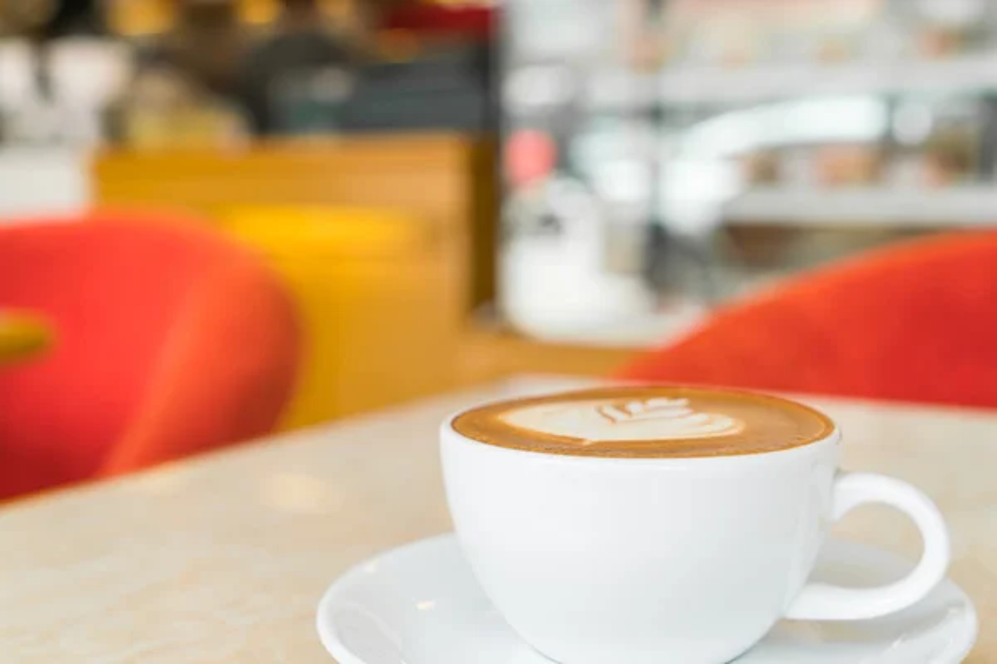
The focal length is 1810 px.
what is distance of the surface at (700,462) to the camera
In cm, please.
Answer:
41.5 centimeters.
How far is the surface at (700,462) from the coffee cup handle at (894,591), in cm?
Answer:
6.2 centimeters.
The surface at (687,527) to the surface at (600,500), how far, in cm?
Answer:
2.1 centimeters.
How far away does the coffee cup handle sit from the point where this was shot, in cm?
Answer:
43.4 centimeters.
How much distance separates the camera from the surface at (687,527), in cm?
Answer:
41.9 centimeters.
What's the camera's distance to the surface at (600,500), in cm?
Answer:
42.0 centimeters.
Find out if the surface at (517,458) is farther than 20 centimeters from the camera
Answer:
Yes.
